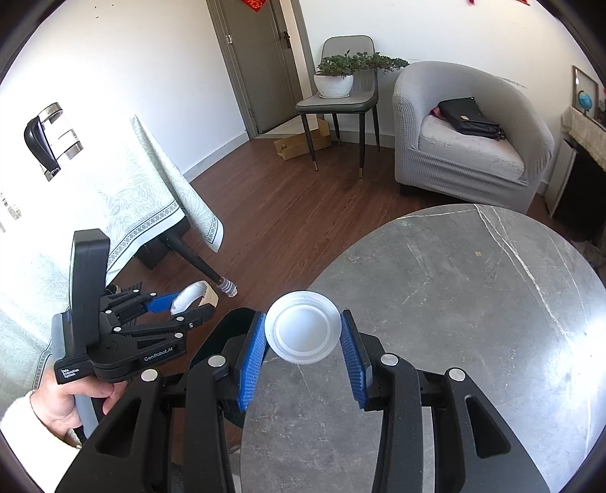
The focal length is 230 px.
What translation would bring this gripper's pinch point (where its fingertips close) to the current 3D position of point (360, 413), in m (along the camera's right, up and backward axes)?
(0.040, -0.075, -0.005)

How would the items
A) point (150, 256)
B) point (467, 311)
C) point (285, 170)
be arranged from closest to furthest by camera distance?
point (467, 311) → point (150, 256) → point (285, 170)

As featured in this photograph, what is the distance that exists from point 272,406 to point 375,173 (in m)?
1.319

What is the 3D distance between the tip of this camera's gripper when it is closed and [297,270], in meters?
0.769

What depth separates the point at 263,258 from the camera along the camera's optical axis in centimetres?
97.7

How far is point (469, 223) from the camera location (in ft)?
0.732

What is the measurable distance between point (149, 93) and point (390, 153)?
181.3 centimetres

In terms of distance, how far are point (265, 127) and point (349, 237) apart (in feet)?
5.932

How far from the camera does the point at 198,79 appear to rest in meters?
1.371

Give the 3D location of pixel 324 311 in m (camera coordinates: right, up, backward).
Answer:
(0.012, -0.030, -0.123)

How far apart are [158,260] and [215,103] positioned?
4.774 ft

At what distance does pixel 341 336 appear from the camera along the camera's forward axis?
112 mm

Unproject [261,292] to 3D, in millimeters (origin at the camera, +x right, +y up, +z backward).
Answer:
(-153, -139, -863)

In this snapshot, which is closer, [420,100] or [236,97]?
[420,100]

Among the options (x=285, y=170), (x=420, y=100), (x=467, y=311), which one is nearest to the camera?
(x=467, y=311)

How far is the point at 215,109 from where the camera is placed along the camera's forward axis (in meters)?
1.649

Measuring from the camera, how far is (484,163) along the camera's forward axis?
0.640m

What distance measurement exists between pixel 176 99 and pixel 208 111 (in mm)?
345

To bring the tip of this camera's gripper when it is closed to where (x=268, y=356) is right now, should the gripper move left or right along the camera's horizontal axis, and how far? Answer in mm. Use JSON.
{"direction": "left", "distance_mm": 29}

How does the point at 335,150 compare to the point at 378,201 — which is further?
the point at 335,150

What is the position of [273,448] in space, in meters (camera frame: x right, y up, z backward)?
(-0.021, -0.140, -0.125)

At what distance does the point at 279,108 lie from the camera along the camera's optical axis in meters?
2.146

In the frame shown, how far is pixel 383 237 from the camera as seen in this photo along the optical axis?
0.770 ft

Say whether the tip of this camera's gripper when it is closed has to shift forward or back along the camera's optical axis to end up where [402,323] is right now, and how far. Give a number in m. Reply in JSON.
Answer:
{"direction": "forward", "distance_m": 0.043}

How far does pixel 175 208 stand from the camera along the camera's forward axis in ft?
1.571

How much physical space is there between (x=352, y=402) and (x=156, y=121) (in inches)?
77.11

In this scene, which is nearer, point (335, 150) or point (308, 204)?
point (308, 204)
